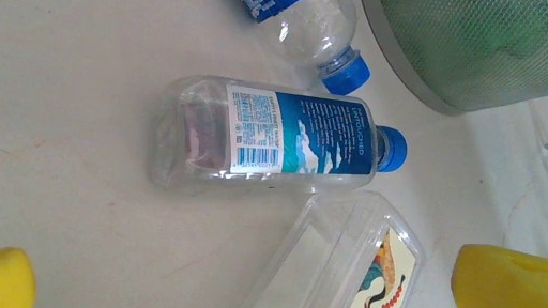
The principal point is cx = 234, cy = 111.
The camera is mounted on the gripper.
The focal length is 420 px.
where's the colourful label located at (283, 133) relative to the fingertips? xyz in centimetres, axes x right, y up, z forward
(2.1, 2.5, 10.6)

